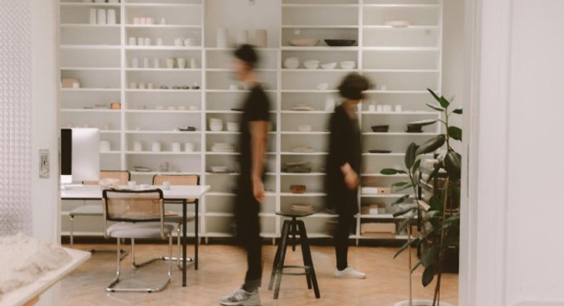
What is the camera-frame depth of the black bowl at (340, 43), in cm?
755.9
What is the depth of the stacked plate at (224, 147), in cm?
759.0
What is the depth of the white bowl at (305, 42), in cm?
757.0
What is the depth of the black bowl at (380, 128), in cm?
752.3
